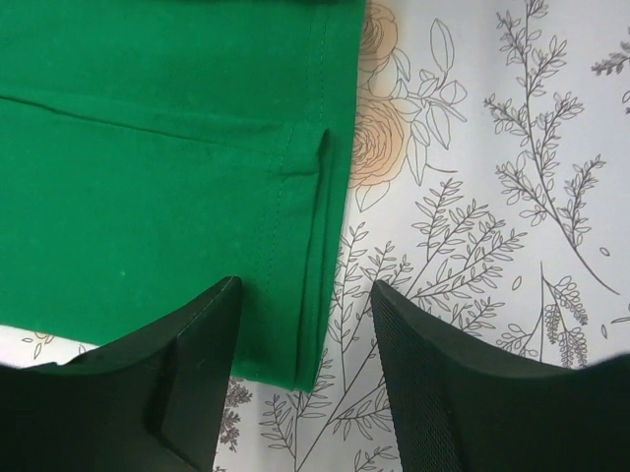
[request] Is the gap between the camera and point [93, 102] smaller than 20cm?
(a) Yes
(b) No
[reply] (a)
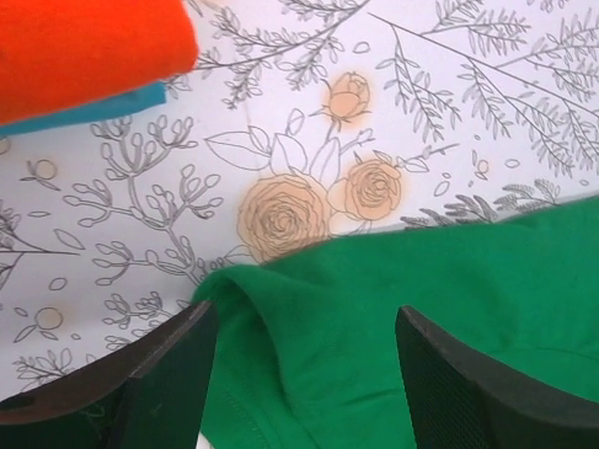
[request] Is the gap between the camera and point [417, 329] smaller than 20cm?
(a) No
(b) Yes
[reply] (b)
